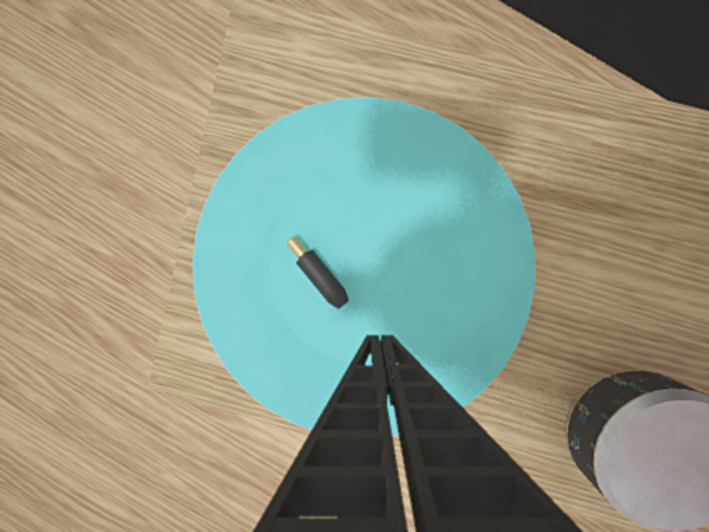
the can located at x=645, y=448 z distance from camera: 0.176 m
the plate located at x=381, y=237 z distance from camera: 0.206 m
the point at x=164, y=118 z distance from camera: 0.212 m
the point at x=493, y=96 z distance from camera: 0.199 m
